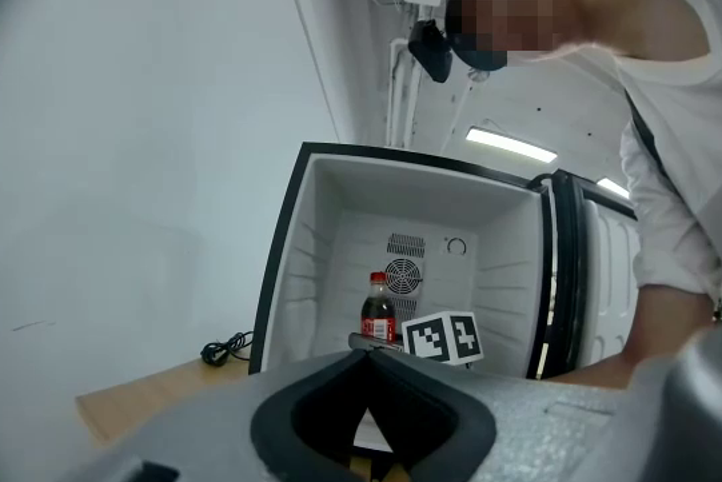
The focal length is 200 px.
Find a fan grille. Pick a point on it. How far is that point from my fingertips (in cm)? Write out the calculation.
Where the fingertips would meet: at (379, 346), depth ≈ 11.0 cm
Fan grille: at (402, 274), depth ≈ 44.9 cm
Forward = object depth - fingertip depth = 44.9 - 11.0 = 33.9 cm
Right of the fingertips ≈ 7.5 cm
Down from the fingertips ≈ -0.8 cm
Straight-line distance = √(forward² + right² + down²) = √(33.9² + 7.5² + (-0.8)²) = 34.7 cm
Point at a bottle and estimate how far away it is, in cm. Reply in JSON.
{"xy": [379, 311], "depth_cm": 33.8}
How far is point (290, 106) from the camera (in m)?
0.80
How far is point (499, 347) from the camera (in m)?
0.29
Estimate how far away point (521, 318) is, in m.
0.26
